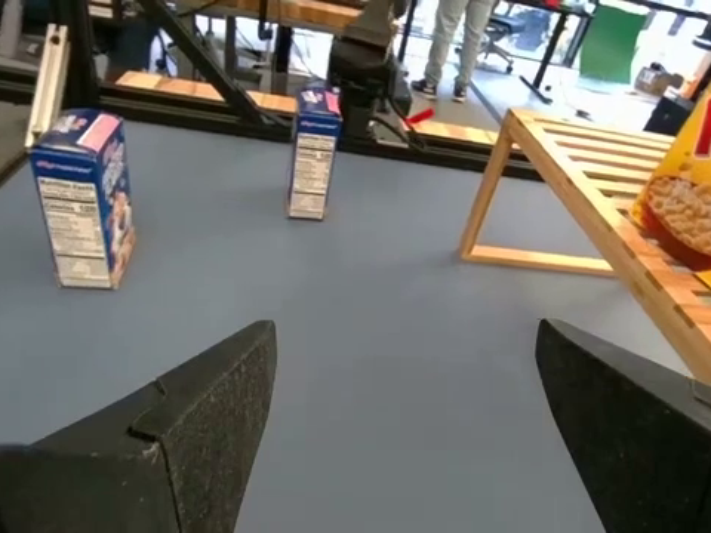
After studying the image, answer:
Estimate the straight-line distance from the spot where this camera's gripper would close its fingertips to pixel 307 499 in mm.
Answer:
229

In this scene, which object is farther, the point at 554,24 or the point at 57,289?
the point at 554,24

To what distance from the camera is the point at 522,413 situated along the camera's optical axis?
1.231 ft

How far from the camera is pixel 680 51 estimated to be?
368.9cm

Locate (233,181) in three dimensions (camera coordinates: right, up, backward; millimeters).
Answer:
(-145, 102, -577)

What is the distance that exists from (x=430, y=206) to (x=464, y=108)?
8.889 feet

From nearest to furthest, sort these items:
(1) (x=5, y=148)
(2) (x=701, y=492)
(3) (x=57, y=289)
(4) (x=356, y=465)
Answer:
(2) (x=701, y=492), (4) (x=356, y=465), (3) (x=57, y=289), (1) (x=5, y=148)

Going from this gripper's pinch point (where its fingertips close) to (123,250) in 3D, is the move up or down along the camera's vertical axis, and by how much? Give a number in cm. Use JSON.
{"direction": "up", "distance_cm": 3.1}

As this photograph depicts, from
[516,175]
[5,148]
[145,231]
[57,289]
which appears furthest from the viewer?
[516,175]

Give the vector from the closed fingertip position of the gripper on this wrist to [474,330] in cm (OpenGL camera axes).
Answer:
(9.6, -4.2, -33.4)

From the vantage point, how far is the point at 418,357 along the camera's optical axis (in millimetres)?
405

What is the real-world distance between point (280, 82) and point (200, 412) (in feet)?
9.393

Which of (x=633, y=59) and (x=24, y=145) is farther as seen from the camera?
(x=633, y=59)

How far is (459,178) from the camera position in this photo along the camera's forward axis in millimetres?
703

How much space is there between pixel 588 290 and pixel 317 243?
0.308 metres

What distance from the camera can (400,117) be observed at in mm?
703

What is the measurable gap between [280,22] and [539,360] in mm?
1609

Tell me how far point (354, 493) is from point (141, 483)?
0.903ft

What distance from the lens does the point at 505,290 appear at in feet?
1.649

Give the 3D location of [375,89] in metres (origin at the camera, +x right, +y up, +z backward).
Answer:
(0.027, 0.236, -0.637)

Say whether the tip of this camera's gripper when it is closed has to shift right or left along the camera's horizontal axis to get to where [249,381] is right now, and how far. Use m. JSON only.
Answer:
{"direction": "left", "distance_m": 0.034}

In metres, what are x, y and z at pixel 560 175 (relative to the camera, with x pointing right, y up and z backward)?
(0.150, 0.067, -0.345)

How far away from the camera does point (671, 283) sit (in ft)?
0.804

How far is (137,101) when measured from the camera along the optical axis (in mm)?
665

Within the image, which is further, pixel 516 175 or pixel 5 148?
pixel 516 175

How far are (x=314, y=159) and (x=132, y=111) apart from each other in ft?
1.047

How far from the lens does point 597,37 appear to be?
3.758 meters
